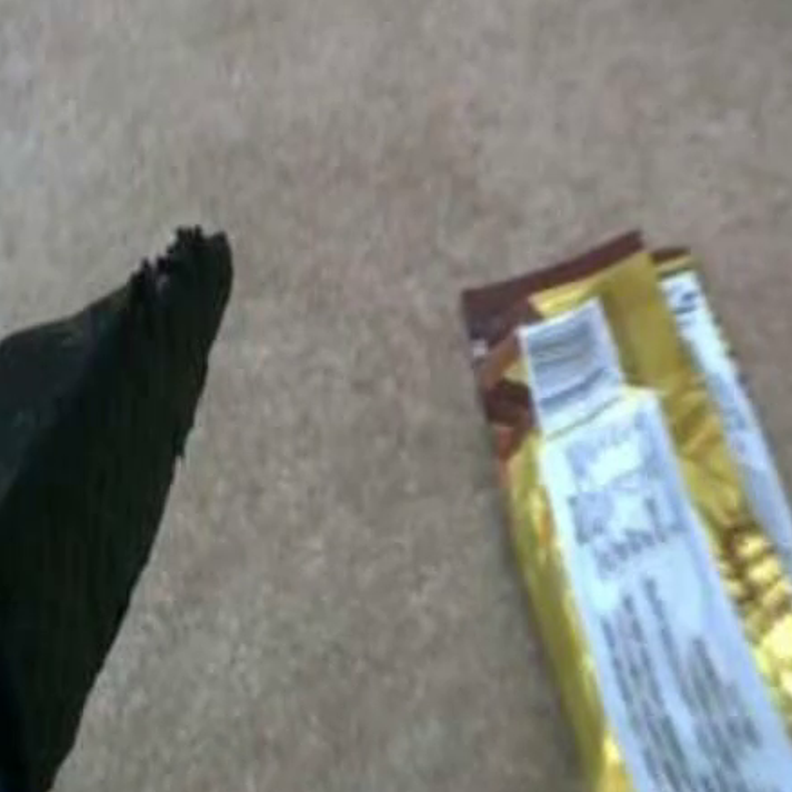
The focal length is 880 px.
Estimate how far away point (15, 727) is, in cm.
7.3
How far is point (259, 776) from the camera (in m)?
0.214
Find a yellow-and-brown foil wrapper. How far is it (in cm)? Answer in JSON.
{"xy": [617, 273], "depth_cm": 28.0}
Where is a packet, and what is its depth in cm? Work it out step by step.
Pixel: (707, 704)
Endpoints: (535, 618), (763, 531)
Apparent span = √((763 − 535)² + (618 − 531)²) = 244 px
Real span ≈ 5.9 cm
Distance = focal length × real span ÷ apparent span = 880 × 5.9 ÷ 244 = 21.3 cm
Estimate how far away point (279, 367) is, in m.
0.275
